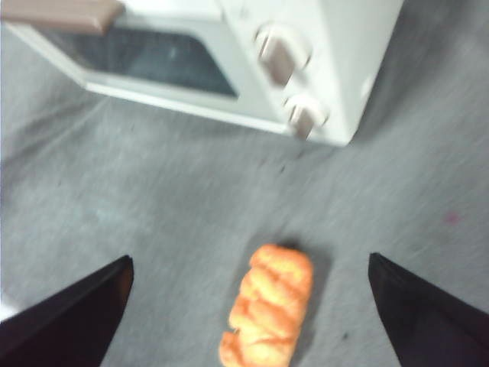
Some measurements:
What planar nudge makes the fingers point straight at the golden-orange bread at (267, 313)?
0.013 m right and 0.123 m down should do it.
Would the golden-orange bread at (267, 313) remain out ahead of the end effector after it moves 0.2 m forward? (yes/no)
No.
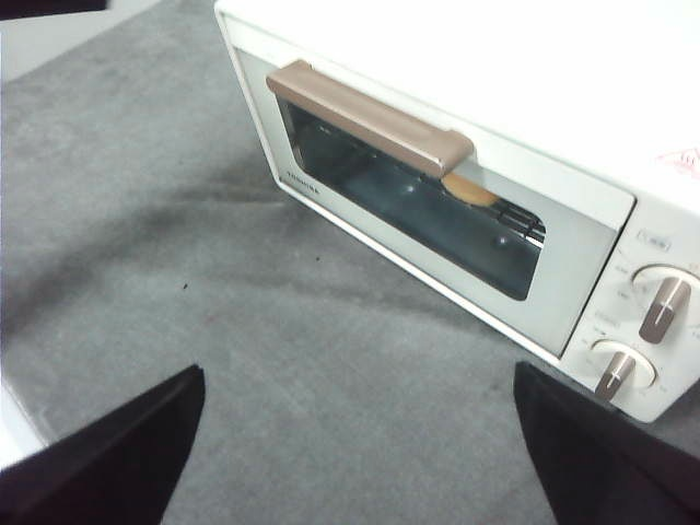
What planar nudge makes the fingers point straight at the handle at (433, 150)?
0.037 m right and 0.035 m up should do it.
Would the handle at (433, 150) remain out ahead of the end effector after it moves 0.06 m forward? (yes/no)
Yes.
